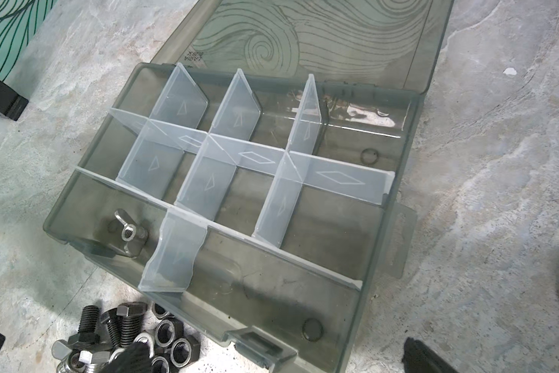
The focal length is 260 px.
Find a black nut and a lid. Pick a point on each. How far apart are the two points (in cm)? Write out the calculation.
Black nut: pixel (186, 346), depth ≈ 21.8 cm
Lid: pixel (363, 34), depth ≈ 26.8 cm
Gap across the image ≈ 32.6 cm
Depth gap = 26.8 − 21.8 = 5.0 cm
Straight-line distance = √(gap across the image² + depth gap²) = √(32.6² + 5.0²) = 33.0 cm
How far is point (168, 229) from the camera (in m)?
0.20
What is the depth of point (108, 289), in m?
0.27
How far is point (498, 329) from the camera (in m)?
0.16
